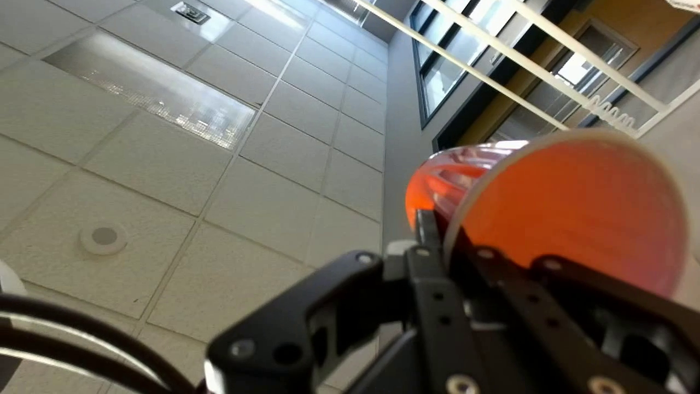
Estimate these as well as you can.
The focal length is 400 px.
Estimate the camera's range to the point at (442, 69). Tell me briefly. -> Estimated at 485 centimeters.
Does the point at (248, 200) or the point at (256, 62) sit farther from the camera? Tell me briefly. -> The point at (256, 62) is more distant.
Q: distance between the point at (462, 116) and the point at (507, 368)? Tell me briefly. -> I get 411 centimeters.
the point at (507, 368) vs the point at (362, 172), which is further away
Tell me briefly. -> The point at (362, 172) sits farther back.
The point at (330, 203) or the point at (462, 116): which one is farther away from the camera? Tell me briefly. -> The point at (462, 116) is further away.
